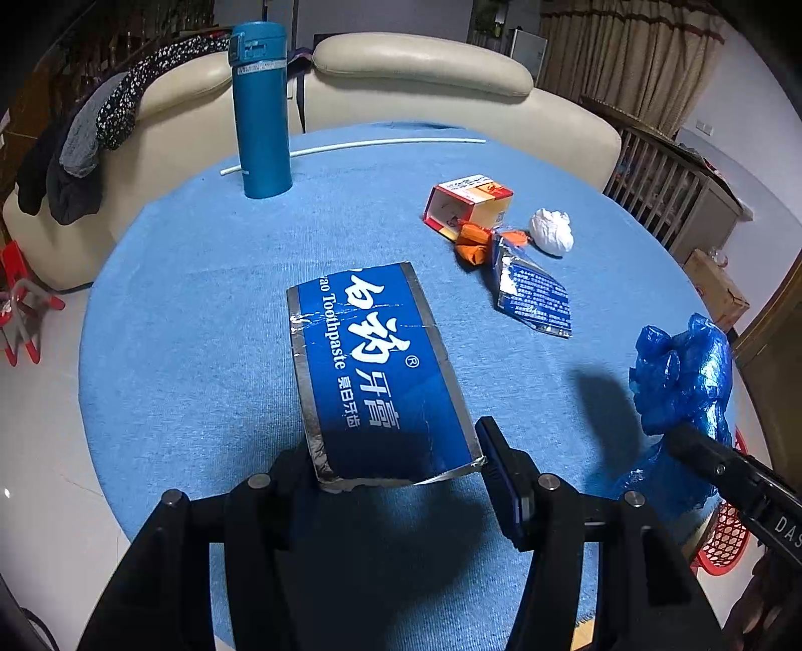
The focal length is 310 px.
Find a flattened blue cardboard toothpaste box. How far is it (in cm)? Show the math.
Pixel: (374, 366)
Opposite edges: (300, 397), (449, 362)
Apparent span = √((449 − 300)² + (397 − 362)²) = 153 px
Physical span ≈ 5.3 cm
Depth = focal length × physical span ÷ apparent span = 310 × 5.3 ÷ 153 = 10.7 cm
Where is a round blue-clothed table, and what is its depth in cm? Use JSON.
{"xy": [201, 311], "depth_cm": 20.5}
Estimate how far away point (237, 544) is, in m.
0.051
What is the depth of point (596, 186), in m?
0.719
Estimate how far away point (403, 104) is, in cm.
56.0
